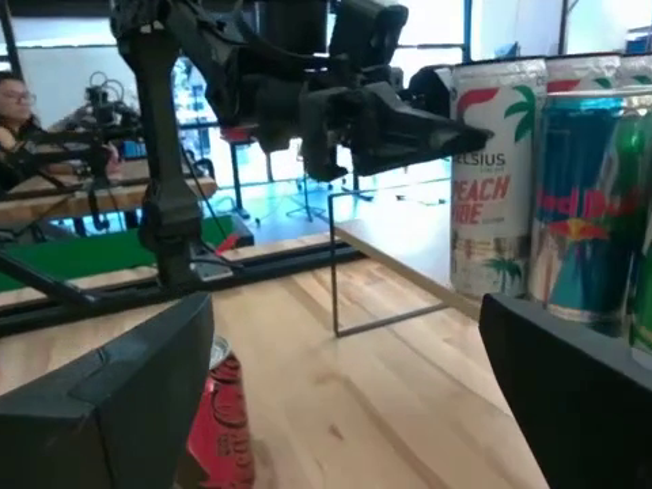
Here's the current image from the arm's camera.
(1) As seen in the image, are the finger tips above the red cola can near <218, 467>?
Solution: Yes.
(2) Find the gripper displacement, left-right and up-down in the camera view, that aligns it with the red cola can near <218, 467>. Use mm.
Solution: Correction is 79 millimetres left and 196 millimetres down.
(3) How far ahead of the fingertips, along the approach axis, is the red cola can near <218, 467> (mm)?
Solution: Close to 133 millimetres.
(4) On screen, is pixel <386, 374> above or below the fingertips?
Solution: In the picture, pixel <386, 374> is below the fingertips.
